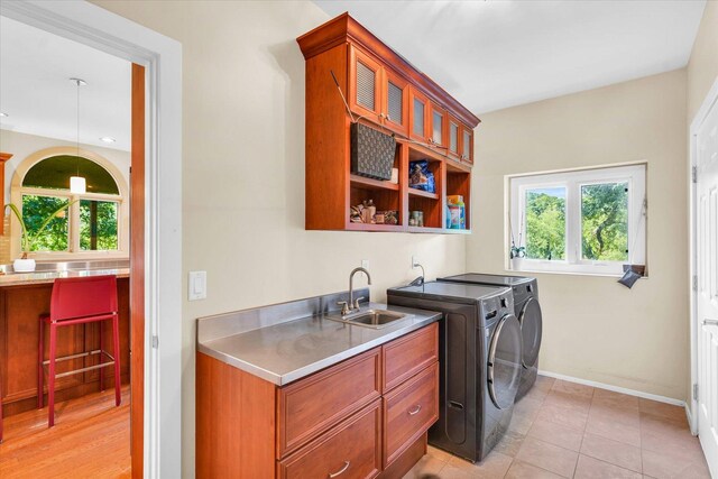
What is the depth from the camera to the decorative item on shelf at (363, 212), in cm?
205.4
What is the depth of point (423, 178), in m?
2.49
